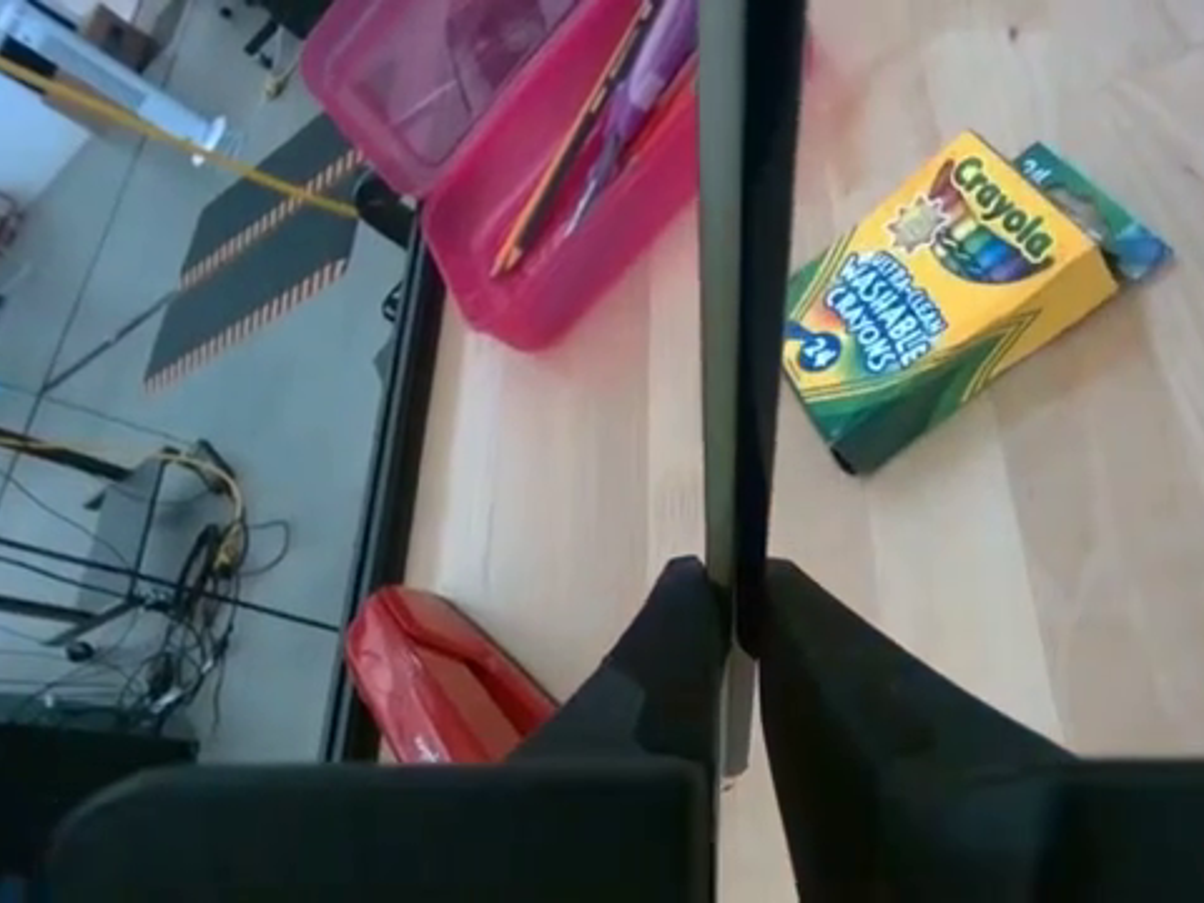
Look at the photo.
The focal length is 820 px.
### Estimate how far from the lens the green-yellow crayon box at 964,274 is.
~24.8 centimetres

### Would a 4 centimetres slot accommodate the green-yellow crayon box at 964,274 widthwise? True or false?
False

